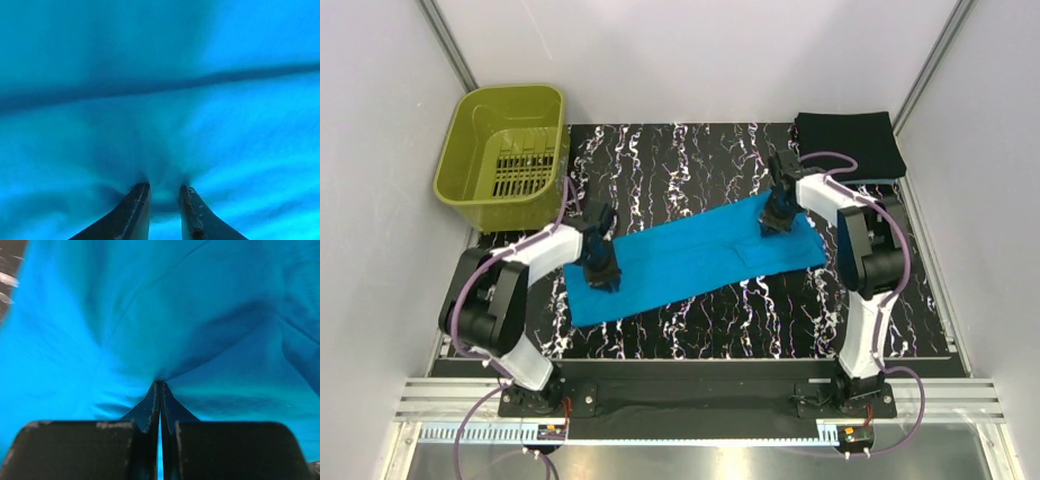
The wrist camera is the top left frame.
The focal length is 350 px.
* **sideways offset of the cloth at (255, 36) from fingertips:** Right 3.1 centimetres.
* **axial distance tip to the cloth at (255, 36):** 2.0 centimetres.
